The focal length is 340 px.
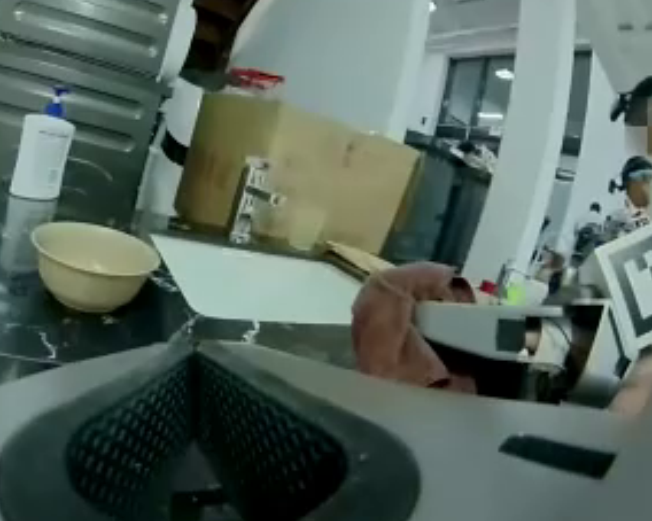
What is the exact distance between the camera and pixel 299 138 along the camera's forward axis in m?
0.800

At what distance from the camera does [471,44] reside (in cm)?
519.1

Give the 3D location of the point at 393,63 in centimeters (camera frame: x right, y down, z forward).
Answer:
(30.0, -72.2, 124.2)

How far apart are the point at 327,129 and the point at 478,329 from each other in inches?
27.86

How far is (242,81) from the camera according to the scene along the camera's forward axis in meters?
0.991

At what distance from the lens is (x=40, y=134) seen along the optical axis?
0.385 meters

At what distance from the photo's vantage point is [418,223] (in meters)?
1.727

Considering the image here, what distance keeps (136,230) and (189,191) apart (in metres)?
0.657

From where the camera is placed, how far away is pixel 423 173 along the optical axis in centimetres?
161.8

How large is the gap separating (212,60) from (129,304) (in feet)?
8.984

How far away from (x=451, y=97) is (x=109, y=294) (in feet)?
22.786

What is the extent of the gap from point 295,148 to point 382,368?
65.6 centimetres

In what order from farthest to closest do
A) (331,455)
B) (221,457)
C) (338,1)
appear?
(338,1) → (221,457) → (331,455)

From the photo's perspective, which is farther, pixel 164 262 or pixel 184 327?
pixel 164 262

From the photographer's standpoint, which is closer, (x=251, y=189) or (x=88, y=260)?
(x=88, y=260)

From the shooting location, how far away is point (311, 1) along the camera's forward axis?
5.403 feet

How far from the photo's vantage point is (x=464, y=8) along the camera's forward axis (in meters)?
4.623

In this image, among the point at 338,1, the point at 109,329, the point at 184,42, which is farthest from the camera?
the point at 338,1

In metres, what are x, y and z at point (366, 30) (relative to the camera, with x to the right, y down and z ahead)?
(0.236, -0.953, 1.342)

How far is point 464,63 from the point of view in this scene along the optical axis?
19.126 ft

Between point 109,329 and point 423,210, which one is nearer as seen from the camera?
point 109,329

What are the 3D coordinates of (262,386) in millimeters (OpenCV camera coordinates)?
(-14, 32, 88)

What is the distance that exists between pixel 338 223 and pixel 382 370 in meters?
0.766
